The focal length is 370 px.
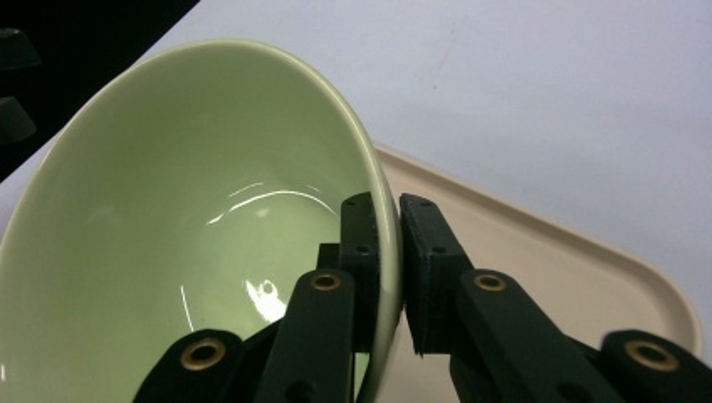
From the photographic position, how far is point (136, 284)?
170 mm

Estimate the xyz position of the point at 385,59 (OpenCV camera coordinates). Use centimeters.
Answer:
(2.6, -12.3, 31.6)

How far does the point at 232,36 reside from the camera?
16.27 inches

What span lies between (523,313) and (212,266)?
0.507 ft

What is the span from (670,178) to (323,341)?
9.16 inches

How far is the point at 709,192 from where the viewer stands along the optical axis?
0.19 m

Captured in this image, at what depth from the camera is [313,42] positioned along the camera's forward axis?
360 mm

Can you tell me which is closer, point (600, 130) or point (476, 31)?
point (600, 130)

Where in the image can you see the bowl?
(193, 244)

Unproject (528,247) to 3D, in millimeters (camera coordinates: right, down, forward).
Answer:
(97, 26, 204)

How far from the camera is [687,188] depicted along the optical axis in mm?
195

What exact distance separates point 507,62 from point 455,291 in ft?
0.83

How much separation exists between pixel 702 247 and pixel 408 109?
0.19 meters

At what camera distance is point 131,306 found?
16.6 cm

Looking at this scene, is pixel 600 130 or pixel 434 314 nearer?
pixel 434 314

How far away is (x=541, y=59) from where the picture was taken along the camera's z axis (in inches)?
10.47

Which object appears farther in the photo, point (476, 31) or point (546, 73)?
point (476, 31)

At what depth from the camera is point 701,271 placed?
0.578 feet
